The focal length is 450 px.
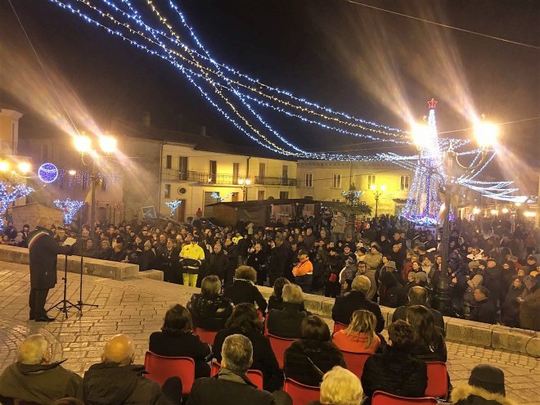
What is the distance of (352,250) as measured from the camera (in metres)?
12.4

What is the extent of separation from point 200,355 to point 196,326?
3.90 feet

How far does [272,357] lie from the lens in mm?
3949

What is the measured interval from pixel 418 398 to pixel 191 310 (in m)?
2.95

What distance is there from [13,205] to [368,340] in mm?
24516

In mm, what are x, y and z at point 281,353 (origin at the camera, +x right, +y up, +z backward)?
(113, -1545, -4656)

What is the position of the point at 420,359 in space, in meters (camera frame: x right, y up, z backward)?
(1.22, -1.27, -3.68)

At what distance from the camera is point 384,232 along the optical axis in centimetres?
2067

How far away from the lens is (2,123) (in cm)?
2586

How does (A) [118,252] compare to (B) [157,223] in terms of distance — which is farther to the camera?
(B) [157,223]

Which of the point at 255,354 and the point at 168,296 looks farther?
the point at 168,296

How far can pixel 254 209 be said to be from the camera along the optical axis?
89.6 ft

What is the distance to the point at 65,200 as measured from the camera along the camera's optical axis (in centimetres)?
3153

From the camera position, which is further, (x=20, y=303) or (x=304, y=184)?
(x=304, y=184)

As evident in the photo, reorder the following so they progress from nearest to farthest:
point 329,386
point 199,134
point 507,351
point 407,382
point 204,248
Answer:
point 329,386 → point 407,382 → point 507,351 → point 204,248 → point 199,134

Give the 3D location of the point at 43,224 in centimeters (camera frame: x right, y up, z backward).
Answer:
(-386, -38, -773)

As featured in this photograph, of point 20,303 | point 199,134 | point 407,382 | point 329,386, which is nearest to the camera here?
point 329,386

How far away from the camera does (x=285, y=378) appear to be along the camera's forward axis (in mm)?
3670

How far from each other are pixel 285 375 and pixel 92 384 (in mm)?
1555

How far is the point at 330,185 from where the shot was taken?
4609 centimetres

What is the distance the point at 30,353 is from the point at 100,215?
30598 mm

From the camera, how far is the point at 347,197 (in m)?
30.2

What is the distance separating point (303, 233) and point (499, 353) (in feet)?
30.1
